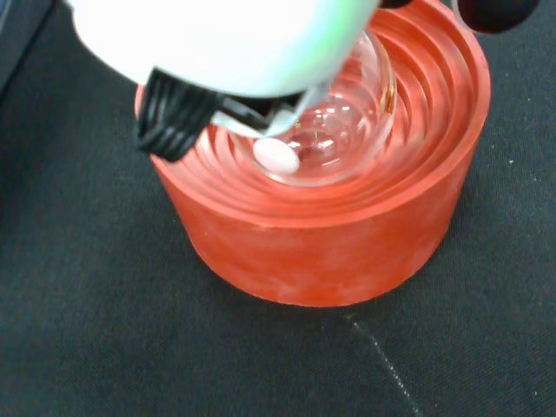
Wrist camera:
> What is the Euclidean distance between the spot at (319, 299) and the spot at (268, 304)?
Options: 3.1 centimeters | 1.6 centimeters
1.6 centimeters
> Check if the spot at (389, 162) is closer to camera than the spot at (68, 31).
Options: No | Yes
Yes
> Ranking the spot at (507, 147) and the spot at (481, 294) by distance from the camera, which comes out farther?
Options: the spot at (507, 147) | the spot at (481, 294)
the spot at (507, 147)
